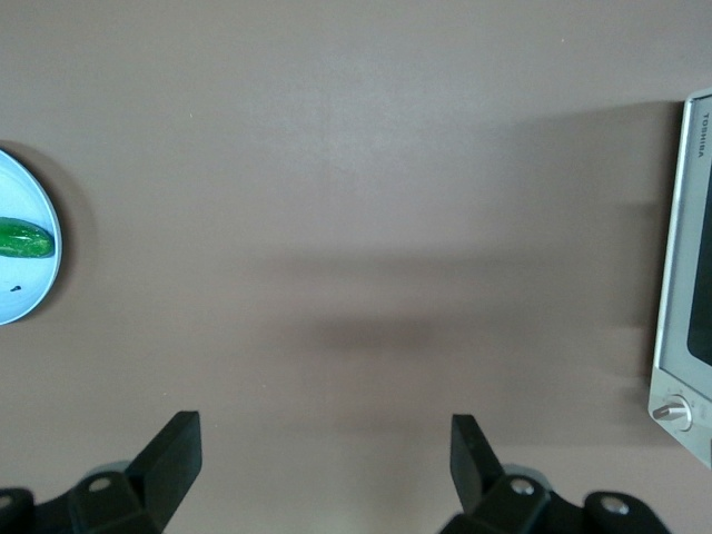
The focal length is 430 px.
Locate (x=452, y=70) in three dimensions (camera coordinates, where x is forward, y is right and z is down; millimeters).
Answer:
(466, 100, -216)

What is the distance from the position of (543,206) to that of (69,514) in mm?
501

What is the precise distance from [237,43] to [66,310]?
38.9 cm

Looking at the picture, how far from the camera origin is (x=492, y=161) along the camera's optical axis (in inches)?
19.12

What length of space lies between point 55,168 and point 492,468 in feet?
1.917

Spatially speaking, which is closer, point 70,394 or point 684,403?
point 684,403

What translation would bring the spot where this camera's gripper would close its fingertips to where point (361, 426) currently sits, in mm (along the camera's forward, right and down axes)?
(394, 10, 151)

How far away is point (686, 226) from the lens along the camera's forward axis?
44.4 centimetres

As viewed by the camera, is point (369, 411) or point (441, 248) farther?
point (369, 411)

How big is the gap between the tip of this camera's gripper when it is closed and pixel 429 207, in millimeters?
374

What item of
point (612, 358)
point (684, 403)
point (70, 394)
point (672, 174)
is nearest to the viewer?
point (684, 403)

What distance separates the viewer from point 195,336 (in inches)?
21.04

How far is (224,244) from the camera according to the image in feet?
1.678

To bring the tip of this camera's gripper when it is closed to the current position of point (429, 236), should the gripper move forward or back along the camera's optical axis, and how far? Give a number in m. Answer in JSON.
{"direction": "forward", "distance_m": 0.348}

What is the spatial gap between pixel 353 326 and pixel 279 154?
0.221 m

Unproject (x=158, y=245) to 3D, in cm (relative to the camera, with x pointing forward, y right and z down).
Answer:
(51.5, -24.4, -2.7)

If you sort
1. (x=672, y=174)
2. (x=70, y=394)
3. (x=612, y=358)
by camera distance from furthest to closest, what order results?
1. (x=70, y=394)
2. (x=612, y=358)
3. (x=672, y=174)

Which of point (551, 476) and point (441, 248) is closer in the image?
point (441, 248)

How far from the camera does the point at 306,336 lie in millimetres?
529

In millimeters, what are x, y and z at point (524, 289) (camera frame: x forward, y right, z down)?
(510, 195, 26)

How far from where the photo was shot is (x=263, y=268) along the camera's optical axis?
515 millimetres

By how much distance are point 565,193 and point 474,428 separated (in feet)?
1.431

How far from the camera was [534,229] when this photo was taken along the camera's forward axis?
0.497m

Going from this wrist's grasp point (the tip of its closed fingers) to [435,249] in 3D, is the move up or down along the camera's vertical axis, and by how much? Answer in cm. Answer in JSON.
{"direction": "up", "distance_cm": 7.4}

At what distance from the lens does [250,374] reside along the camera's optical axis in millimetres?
541

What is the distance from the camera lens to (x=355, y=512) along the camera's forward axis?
1.877 ft

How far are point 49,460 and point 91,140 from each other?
43.2 centimetres
